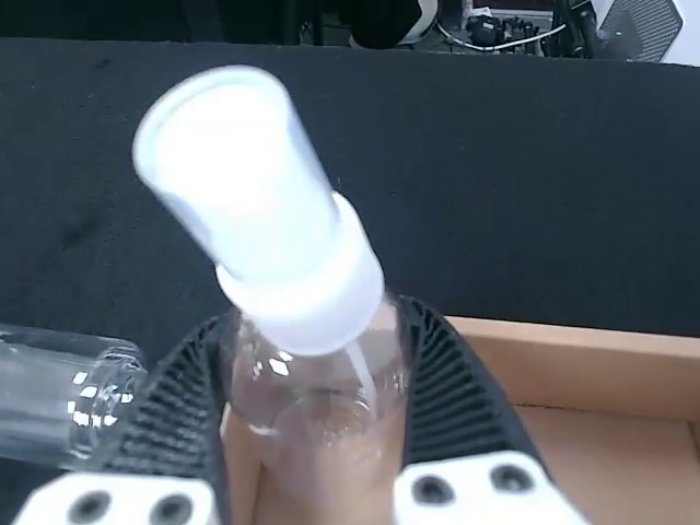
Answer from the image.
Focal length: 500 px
Q: Measure the straight-line distance from the capped bottle at pixel [287, 287] to pixel [77, 314].
A: 0.161 m
Q: Relative to the camera, is the capped bottle at pixel [287, 287] farther off than pixel [482, 103]? True or false?
A: false
Q: Depth of pixel [533, 406] from the viewer?
A: 0.183 m
Q: How long would a straight line from pixel [129, 427] to pixel [31, 302] be?
A: 0.158 m
Q: Estimate the distance from the camera to pixel [31, 302].
A: 0.210 m
Q: Which one's nearer, pixel [77, 314] or pixel [129, 427]?
A: pixel [129, 427]
Q: How much distance separates the camera from pixel [529, 304]?
A: 0.197 m
Q: From this vantage point, how far off is pixel [73, 97]?
A: 0.278 m
